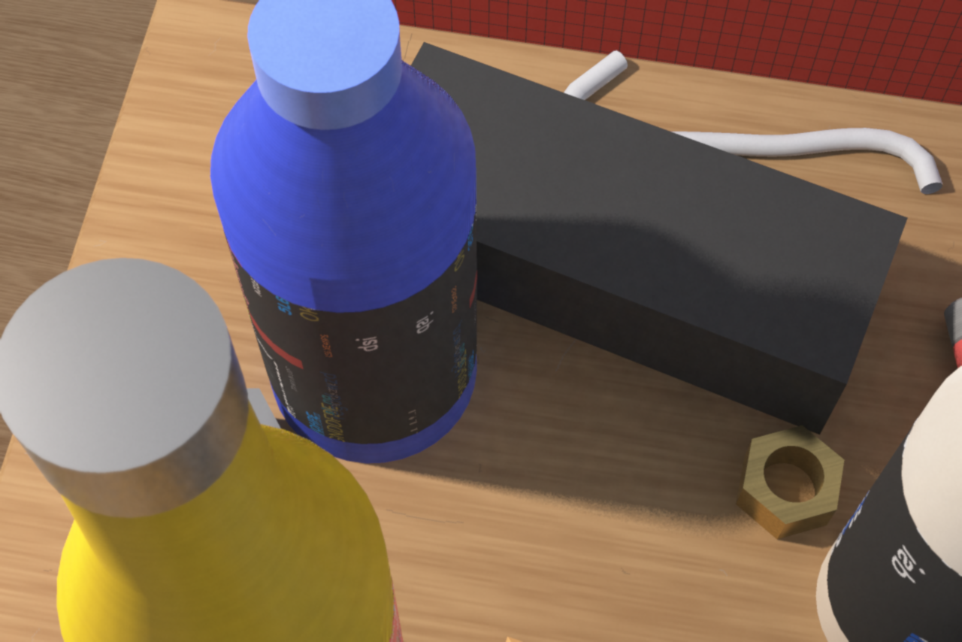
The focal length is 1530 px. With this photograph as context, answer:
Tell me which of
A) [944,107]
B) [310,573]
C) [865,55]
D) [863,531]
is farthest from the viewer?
[865,55]

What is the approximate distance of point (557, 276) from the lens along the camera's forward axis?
16.65 inches

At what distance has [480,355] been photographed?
0.449 m

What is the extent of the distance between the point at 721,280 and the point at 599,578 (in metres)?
0.088

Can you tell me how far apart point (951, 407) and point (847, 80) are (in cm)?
74.0

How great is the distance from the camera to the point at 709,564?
16.60 inches

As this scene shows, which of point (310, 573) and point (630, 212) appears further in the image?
point (630, 212)

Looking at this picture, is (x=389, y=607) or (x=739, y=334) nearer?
(x=389, y=607)

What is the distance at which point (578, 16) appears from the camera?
1006 mm

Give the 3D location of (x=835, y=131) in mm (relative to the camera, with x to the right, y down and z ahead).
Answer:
(110, -59, 476)

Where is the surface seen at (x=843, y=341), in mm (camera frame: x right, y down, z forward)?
(98, 6, 412)

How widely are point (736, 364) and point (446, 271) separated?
108 millimetres

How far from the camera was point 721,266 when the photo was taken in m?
0.422

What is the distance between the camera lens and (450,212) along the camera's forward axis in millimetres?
338

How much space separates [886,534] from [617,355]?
0.121m

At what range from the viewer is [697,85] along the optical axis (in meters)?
0.492

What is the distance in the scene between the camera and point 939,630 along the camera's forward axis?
352mm
